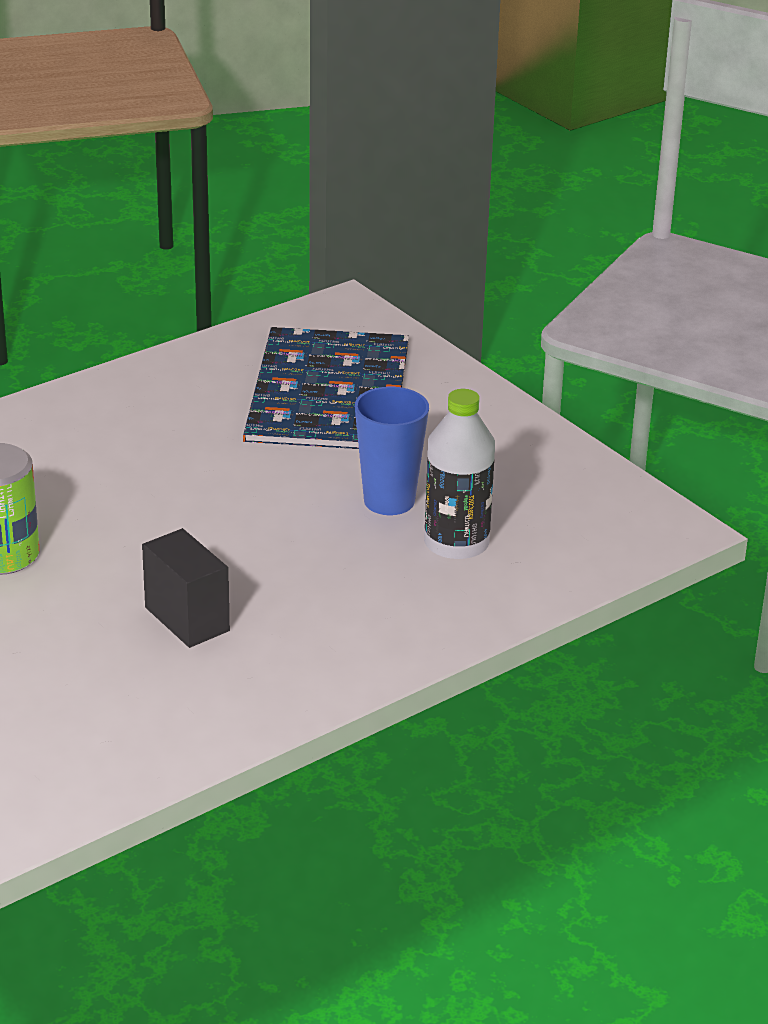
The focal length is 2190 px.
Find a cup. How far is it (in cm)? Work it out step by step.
Pixel: (390, 446)
Edge pixels: (392, 387), (392, 514)
Size in pixels = 514 - 387 = 127 px
True size ≈ 12.8 cm
Distance from the camera = focal length × true size / size in pixels = 2190 × 12.8 / 127 = 220.7 cm
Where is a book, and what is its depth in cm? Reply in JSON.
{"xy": [320, 384], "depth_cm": 241.9}
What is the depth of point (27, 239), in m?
4.414
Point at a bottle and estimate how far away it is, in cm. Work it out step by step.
Pixel: (459, 480)
Edge pixels: (456, 558), (463, 389)
Size in pixels = √((463 - 456)² + (558 - 389)²) = 169 px
True size ≈ 17.4 cm
Distance from the camera = focal length × true size / size in pixels = 2190 × 17.4 / 169 = 225.5 cm
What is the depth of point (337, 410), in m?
2.375
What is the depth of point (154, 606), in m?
2.070
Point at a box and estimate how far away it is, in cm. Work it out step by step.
Pixel: (186, 587)
Edge pixels: (183, 529), (189, 647)
Size in pixels = √((189 - 183)² + (647 - 529)²) = 118 px
True size ≈ 11.2 cm
Distance from the camera = focal length × true size / size in pixels = 2190 × 11.2 / 118 = 207.9 cm
